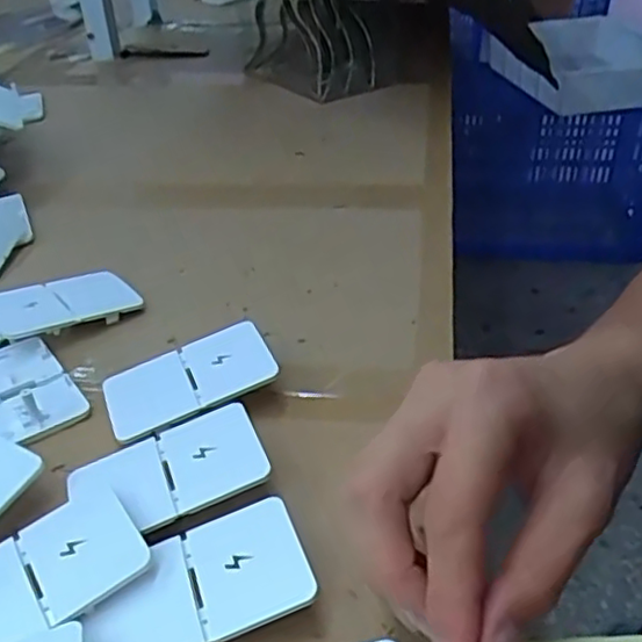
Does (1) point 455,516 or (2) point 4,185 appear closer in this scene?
(1) point 455,516

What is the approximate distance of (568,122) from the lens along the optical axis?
1819 mm

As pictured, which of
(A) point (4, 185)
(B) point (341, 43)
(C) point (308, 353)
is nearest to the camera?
(C) point (308, 353)

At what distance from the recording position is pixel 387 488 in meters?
0.219

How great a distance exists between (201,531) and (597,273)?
1.707 m

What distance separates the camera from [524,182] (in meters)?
1.860

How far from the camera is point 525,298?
1749 millimetres

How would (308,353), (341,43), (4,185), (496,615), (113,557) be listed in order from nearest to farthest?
(496,615)
(113,557)
(308,353)
(4,185)
(341,43)

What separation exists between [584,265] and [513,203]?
0.232 m

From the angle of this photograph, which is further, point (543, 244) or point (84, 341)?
point (543, 244)

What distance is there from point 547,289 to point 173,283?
144.4cm

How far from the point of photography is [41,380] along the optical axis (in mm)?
390

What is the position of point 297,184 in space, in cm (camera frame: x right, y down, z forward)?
(-2.0, -11.2, 60.9)

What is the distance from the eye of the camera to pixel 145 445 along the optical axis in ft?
1.088

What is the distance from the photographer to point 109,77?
2.899 ft

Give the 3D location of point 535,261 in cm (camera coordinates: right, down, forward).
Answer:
(52.6, -14.2, 181.8)

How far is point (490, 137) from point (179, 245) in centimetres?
147.4

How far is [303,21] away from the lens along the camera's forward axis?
80.3 centimetres

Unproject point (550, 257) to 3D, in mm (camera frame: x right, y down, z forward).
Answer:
(571, -156, 1846)

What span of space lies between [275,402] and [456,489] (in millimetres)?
175

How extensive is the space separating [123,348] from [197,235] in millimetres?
130

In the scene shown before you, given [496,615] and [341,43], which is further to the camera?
[341,43]

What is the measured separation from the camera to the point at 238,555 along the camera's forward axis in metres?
0.269
